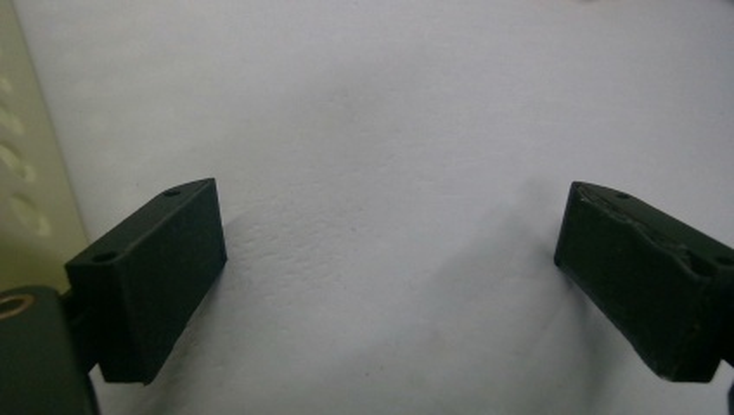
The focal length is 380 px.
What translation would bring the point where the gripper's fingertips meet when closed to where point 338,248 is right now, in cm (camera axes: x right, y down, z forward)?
(-1.8, 0.9, -1.0)

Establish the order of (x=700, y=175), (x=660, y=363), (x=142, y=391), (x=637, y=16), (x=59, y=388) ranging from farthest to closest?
(x=637, y=16) → (x=700, y=175) → (x=142, y=391) → (x=660, y=363) → (x=59, y=388)

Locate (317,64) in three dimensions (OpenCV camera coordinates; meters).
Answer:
(-0.017, -0.049, 0.128)

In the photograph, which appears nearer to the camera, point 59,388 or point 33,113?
point 59,388

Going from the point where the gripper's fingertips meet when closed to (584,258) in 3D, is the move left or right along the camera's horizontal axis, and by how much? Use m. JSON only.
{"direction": "right", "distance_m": 0.038}

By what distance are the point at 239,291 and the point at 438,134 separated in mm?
74

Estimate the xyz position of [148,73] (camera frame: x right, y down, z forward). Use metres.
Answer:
(-0.073, -0.045, 0.124)

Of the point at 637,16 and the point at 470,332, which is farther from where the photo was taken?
the point at 637,16

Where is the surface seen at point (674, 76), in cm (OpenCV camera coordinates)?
(10.9, -4.7, 13.2)

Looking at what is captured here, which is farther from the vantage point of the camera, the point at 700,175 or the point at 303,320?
the point at 700,175

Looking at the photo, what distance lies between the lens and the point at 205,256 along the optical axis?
0.270 ft

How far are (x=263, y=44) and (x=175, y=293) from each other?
0.095m

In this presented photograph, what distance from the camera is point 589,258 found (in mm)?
81

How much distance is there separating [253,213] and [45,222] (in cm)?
4.5

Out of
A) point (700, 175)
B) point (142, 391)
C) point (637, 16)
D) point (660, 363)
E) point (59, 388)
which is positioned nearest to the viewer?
point (59, 388)

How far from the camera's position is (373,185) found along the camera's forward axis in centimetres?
10.9

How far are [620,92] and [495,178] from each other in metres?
0.060

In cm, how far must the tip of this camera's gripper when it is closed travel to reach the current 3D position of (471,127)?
3.7

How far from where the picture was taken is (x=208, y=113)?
119mm

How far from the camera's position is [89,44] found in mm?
129

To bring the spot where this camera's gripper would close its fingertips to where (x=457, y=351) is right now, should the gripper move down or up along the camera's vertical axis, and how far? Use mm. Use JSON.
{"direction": "down", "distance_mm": 33}

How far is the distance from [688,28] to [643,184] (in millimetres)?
78

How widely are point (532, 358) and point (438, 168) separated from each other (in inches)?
2.21

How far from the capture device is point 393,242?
0.335 ft

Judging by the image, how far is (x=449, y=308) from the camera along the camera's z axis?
0.095 m

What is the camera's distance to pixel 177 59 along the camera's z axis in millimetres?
127

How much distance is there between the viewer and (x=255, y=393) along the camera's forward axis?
0.086 metres
